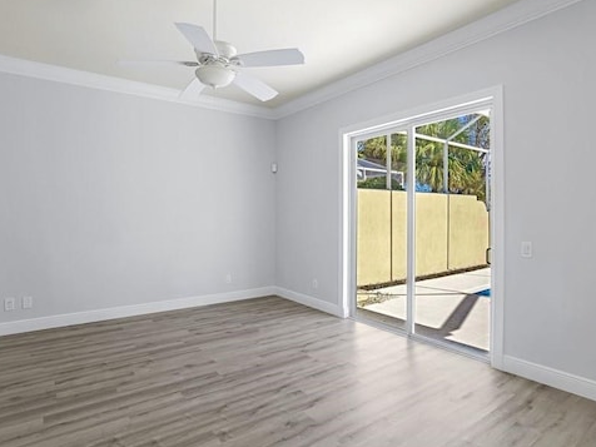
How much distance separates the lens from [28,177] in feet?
12.8

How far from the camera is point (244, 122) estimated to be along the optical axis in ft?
18.1

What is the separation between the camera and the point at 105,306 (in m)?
4.42

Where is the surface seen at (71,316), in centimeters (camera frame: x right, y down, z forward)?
(-265, 108, 418)

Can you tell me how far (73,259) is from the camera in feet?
13.7

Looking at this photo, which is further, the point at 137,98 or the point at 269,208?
the point at 269,208

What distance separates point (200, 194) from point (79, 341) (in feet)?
7.68

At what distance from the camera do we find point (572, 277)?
2.72 meters

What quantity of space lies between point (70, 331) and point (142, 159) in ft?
7.18

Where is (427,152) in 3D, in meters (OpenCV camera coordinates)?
(1.37, -0.76, 3.88)

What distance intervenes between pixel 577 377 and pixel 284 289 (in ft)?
12.2

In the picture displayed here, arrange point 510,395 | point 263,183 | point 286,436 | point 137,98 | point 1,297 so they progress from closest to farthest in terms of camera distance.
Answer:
point 286,436 → point 510,395 → point 1,297 → point 137,98 → point 263,183

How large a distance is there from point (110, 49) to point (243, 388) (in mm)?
3443

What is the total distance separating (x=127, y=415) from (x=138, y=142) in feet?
11.0

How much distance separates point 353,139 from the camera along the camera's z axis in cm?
465

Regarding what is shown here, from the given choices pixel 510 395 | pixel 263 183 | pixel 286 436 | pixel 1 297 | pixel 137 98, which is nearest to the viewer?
pixel 286 436

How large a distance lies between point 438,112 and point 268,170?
286 cm

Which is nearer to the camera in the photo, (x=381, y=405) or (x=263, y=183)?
(x=381, y=405)

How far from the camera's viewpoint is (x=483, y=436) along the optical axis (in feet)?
7.16

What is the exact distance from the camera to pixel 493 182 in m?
3.16

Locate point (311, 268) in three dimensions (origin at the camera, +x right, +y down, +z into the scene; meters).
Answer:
(0.18, 0.63, 5.17)

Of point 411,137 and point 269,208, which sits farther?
point 269,208

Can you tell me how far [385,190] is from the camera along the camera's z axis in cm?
441
